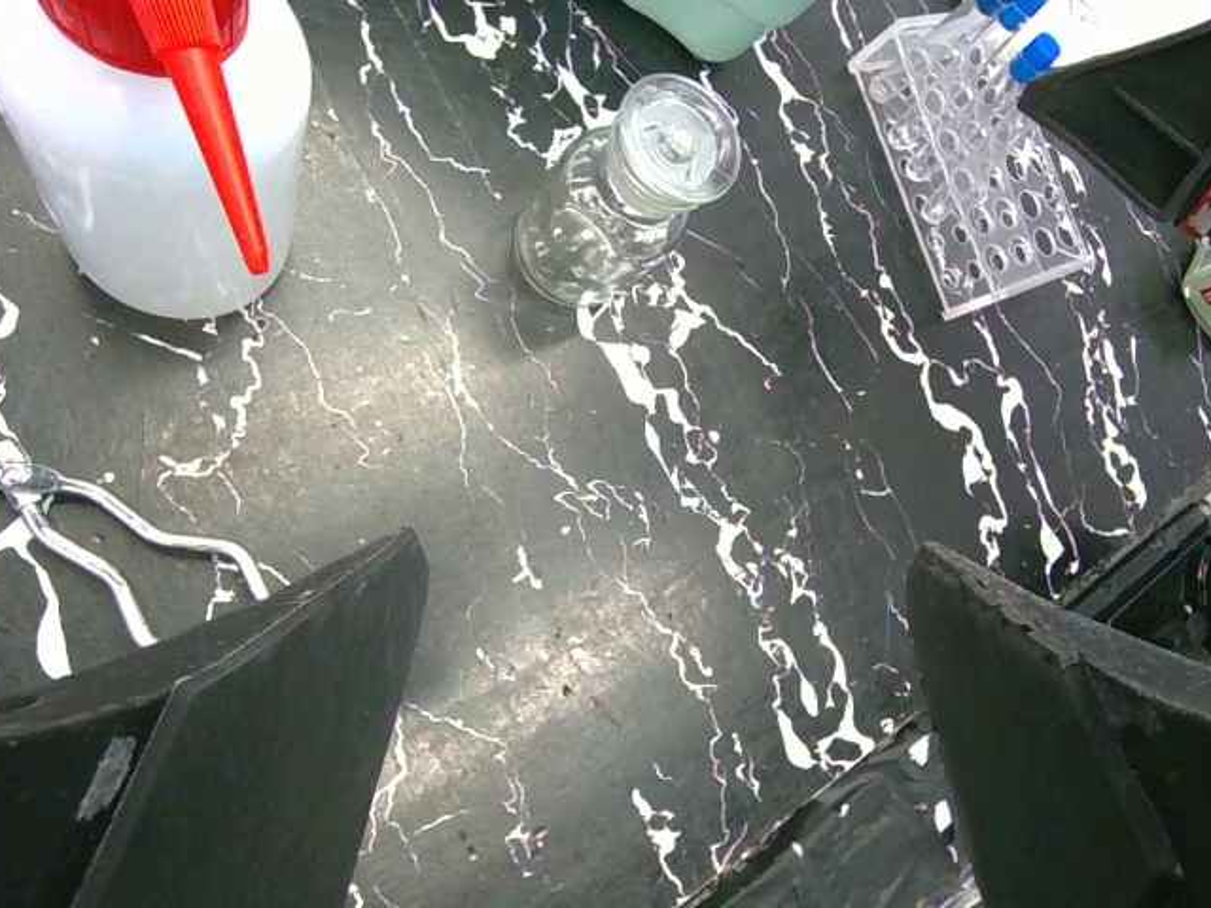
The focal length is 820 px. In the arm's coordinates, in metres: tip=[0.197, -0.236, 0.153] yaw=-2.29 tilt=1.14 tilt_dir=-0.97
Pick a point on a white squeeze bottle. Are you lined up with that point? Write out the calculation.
White squeeze bottle: at (140, 159)
Where the gripper would land if lowered vertically: (463, 588)
Offset right in the image: about -0.092 m
Offset up in the image: about 0.076 m
Image right, in the arm's axes = (cos(yaw), sin(yaw)) = (cos(-2.29), sin(-2.29)) = (-0.659, -0.752)
Image up, in the arm's axes = (-sin(yaw), cos(yaw)) = (0.752, -0.659)
Move = offset right * image right + offset up * image up = -0.092 * (-0.659, -0.752) + 0.076 * (0.752, -0.659) = (0.118, 0.019) m
Target = tip + move = (0.197, -0.236) + (0.118, 0.019) = (0.315, -0.217) m
Length of the move = sqrt(0.118^2 + 0.019^2) = 0.120 m
Lined up (within 0.02 m)? 0.120 >= 0.02, so no
